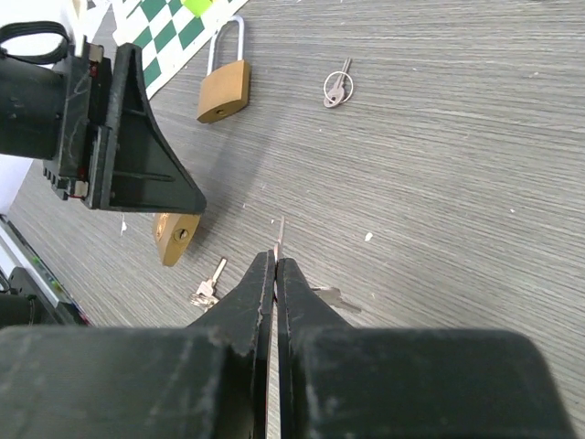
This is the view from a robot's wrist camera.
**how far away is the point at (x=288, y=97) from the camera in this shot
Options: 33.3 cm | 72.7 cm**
33.3 cm

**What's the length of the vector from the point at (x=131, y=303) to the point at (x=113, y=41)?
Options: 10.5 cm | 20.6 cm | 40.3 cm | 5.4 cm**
40.3 cm

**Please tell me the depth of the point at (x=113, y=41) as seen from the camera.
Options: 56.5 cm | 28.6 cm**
56.5 cm

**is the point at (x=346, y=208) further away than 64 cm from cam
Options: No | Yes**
No

